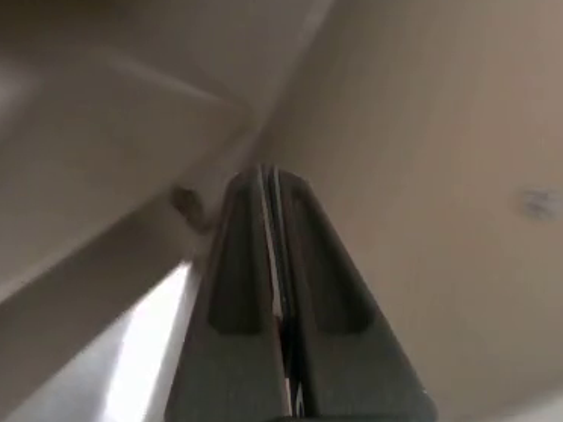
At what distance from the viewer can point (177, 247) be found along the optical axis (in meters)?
0.679

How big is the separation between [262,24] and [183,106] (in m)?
0.114

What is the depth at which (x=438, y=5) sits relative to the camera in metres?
0.390

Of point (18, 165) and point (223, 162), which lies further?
point (223, 162)

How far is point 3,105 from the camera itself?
39.6 centimetres

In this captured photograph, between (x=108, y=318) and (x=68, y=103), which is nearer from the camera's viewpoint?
(x=68, y=103)

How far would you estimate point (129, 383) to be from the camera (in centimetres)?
71.0

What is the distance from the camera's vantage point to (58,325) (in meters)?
0.591

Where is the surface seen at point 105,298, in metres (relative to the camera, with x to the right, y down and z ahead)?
(-0.238, 0.118, 0.643)

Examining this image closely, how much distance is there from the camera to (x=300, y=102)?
0.485m

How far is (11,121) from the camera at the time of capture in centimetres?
39.1

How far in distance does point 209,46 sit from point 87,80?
0.128 m

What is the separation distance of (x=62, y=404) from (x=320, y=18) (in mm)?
584

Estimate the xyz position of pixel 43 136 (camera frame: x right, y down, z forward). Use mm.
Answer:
(-202, -63, 399)

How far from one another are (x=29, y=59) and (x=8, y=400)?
0.365 metres

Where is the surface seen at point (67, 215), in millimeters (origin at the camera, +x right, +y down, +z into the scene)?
(-166, 4, 367)

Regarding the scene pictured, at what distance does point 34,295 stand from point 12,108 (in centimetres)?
28.4

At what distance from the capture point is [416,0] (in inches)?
15.63

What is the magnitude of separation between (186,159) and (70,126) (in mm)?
109

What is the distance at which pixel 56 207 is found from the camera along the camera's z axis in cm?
36.7
